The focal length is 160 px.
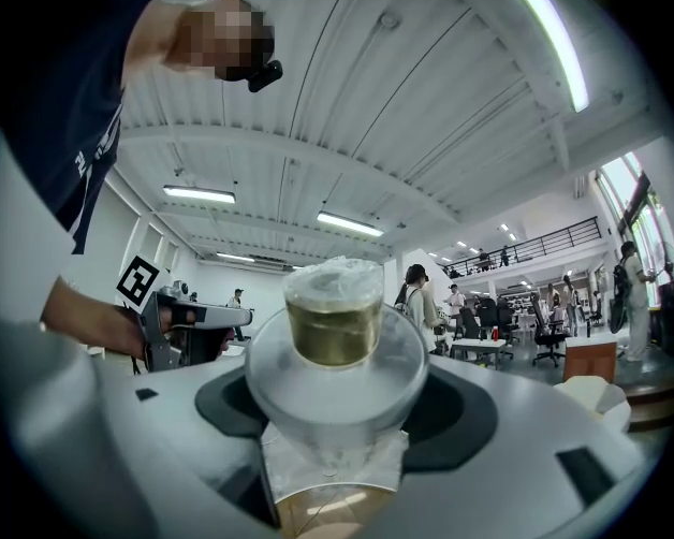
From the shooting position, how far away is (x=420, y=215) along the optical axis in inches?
106.67

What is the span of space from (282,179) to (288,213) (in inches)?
34.41

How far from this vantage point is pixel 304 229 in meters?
3.452

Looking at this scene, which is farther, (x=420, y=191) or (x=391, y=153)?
(x=420, y=191)

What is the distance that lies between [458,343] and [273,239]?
4.628m

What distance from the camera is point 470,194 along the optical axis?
1.964m

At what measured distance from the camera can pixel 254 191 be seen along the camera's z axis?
2315 mm

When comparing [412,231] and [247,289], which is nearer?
[412,231]

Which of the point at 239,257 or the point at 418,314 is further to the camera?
the point at 239,257

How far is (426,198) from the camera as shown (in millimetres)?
2136

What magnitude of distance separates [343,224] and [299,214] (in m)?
0.950

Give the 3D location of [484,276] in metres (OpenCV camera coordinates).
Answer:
(5.004, 0.249, 4.327)

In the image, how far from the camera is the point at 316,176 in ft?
6.663

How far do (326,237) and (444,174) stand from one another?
8.518ft

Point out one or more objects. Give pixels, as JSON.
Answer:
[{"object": "small clear container", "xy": [335, 314]}]

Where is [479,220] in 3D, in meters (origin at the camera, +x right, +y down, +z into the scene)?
(2.345, -0.804, 2.080)

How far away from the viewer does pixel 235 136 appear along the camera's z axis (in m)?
1.239

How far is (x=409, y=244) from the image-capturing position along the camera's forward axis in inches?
139.41
